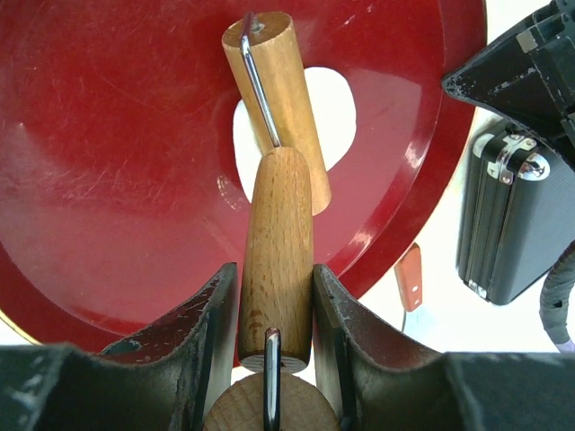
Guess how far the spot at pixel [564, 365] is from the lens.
Around 3.3 cm.
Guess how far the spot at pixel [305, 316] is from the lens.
Around 12.7 cm.
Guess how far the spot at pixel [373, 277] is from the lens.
Around 32.6 cm.
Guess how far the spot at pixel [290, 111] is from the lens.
Around 17.1 cm.
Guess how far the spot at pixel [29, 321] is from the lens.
Around 18.3 cm.
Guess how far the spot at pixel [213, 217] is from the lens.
Around 23.5 cm.
